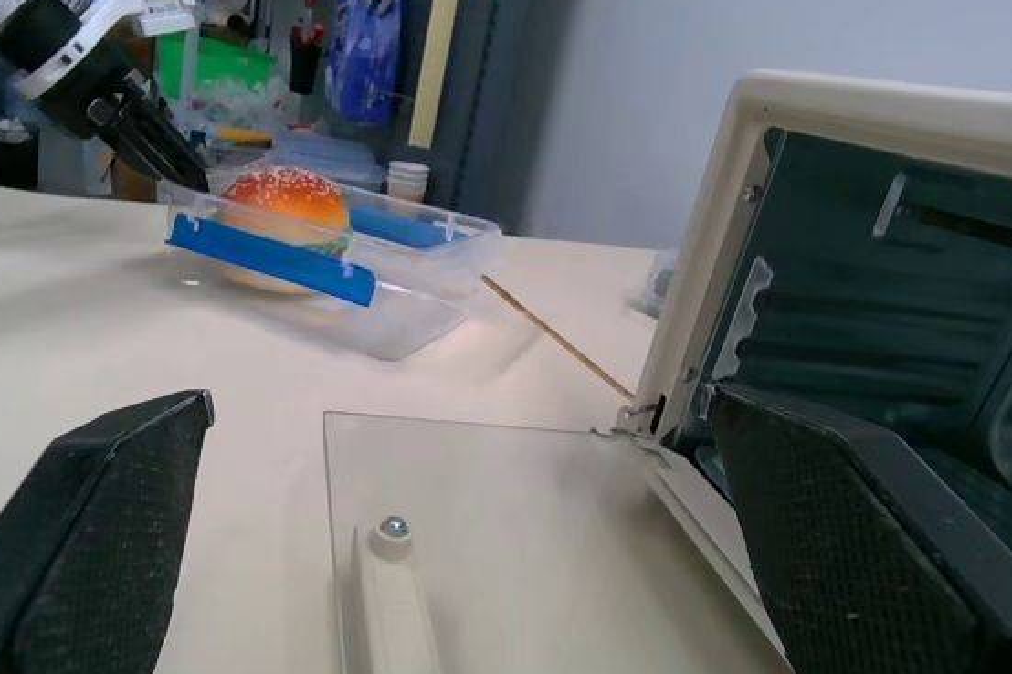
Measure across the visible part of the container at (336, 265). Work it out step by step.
Physical size ~ 20.0 cm
Edge pixels: (169, 225), (469, 298)
Size in pixels = sqrt((469 - 169)**2 + (298 - 225)**2) = 309 px
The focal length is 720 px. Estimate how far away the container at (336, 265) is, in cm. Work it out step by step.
Depth = focal length * physical size / size in pixels = 720 * 20.0 / 309 = 46.6 cm
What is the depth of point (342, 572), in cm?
25.8
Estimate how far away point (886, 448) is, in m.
0.072
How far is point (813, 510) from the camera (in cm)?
7.6
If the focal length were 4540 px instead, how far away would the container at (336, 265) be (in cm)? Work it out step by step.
Depth = focal length * physical size / size in pixels = 4540 * 20.0 / 309 = 293.9 cm
